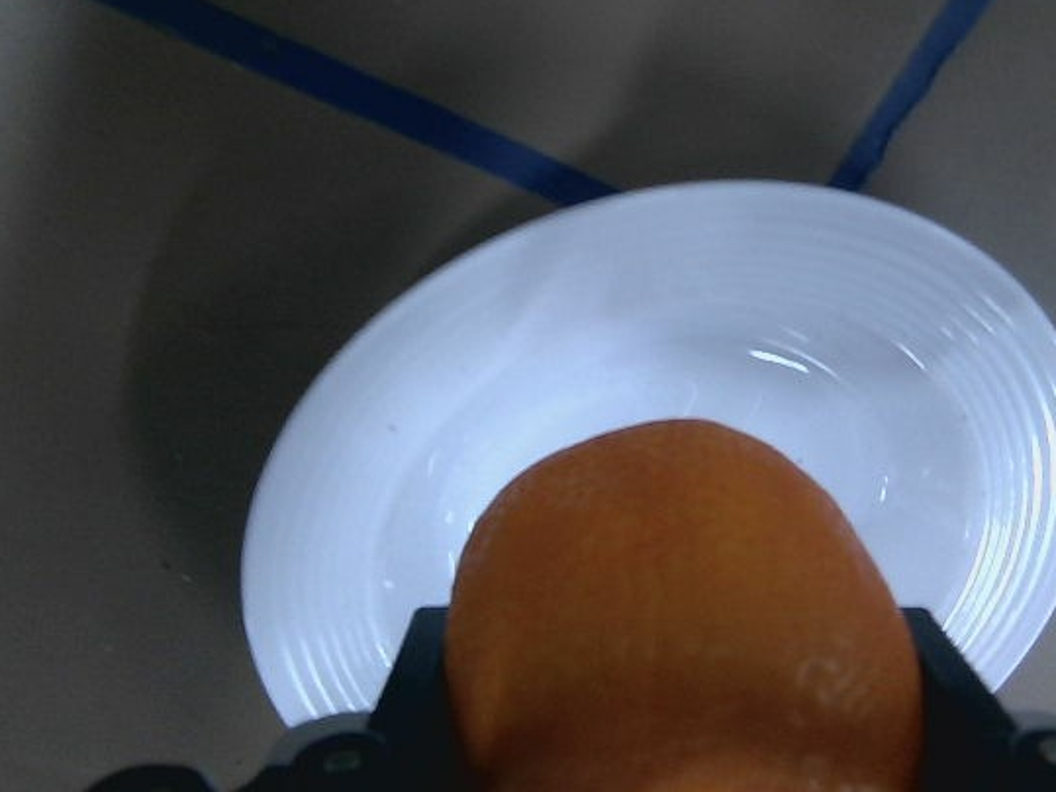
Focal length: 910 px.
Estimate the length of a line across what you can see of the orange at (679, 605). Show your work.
True size ≈ 6.9 cm
Opposite edges: (451, 605), (894, 605)
Size in pixels = 894 - 451 = 443 px
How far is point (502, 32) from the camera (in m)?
0.206
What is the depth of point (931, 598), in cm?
26.9
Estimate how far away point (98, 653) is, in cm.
26.2
